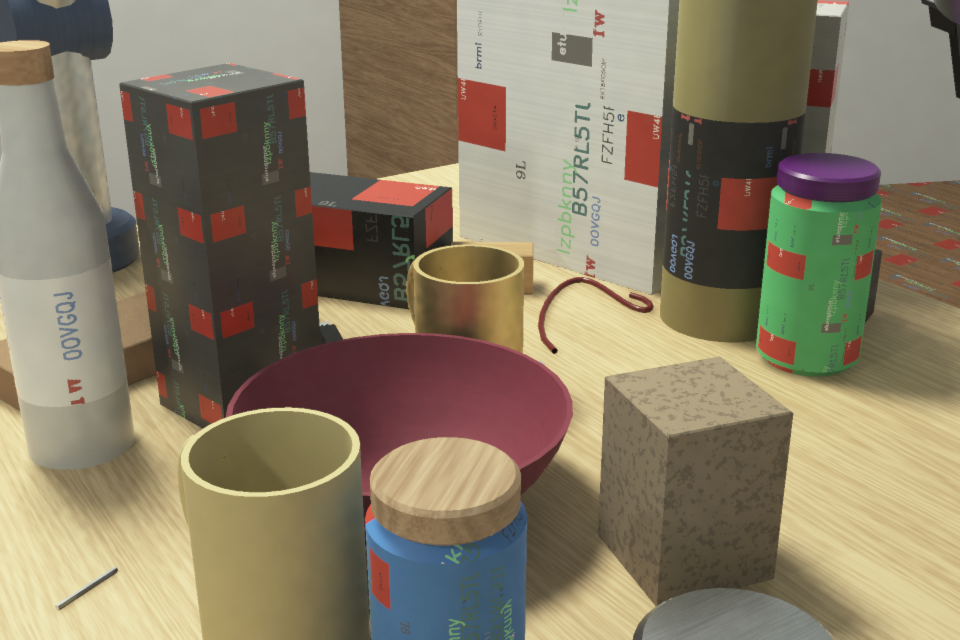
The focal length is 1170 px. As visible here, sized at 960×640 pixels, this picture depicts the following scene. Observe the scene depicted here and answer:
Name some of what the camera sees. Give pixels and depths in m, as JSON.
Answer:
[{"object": "mug", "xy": [277, 537], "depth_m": 0.453}]

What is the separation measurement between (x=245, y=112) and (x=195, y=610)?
26.2 centimetres

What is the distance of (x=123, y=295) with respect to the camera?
0.896 m

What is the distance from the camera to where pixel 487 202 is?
0.978 m

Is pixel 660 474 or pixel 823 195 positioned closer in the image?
pixel 660 474

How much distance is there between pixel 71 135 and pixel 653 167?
44.3 centimetres

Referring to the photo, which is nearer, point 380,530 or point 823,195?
point 380,530

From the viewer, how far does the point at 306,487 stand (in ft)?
1.478

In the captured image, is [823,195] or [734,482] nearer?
[734,482]

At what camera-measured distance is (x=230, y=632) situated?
18.70 inches

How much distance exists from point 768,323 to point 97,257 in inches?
16.48

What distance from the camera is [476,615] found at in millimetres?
439

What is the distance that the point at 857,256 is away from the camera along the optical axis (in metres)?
0.727

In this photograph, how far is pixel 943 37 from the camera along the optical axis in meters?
3.473

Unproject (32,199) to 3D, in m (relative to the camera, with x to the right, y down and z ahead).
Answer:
(-0.230, -0.062, 0.603)

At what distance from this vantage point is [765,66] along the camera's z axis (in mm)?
737

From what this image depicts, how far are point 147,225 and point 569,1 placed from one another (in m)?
0.364

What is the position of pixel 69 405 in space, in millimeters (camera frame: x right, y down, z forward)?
(-226, 47, 645)
